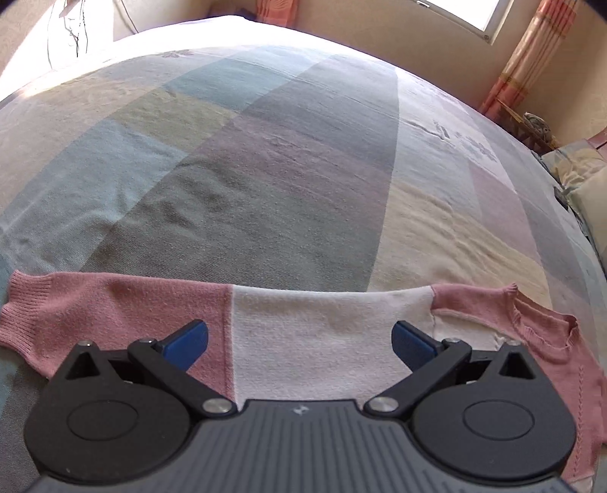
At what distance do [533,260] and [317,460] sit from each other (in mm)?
525

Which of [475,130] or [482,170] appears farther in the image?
[475,130]

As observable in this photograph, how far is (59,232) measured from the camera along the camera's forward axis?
0.642 feet

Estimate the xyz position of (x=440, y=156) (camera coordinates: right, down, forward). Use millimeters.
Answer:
(262, -186, 462)

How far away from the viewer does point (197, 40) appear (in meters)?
0.589

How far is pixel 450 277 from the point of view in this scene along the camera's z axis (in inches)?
11.21

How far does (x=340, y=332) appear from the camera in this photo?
8.39 inches

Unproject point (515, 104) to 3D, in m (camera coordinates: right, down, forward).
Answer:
(1.587, -1.115, 1.406)

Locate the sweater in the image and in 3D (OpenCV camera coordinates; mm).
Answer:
[303, 325], at (2, 53, 209)

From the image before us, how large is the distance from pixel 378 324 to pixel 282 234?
118mm

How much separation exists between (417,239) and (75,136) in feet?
1.527

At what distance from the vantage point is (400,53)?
160.5 cm

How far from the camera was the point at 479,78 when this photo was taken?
1.495 metres

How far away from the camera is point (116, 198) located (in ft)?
0.773

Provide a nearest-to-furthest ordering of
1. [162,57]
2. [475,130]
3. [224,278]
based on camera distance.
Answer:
[224,278], [162,57], [475,130]

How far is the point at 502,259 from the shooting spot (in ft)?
1.116

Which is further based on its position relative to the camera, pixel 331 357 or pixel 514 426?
pixel 331 357

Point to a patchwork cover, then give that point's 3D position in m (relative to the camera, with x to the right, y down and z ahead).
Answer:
[265,182], at (-0.038, -0.079, 0.297)

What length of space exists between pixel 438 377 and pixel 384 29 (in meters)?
2.289
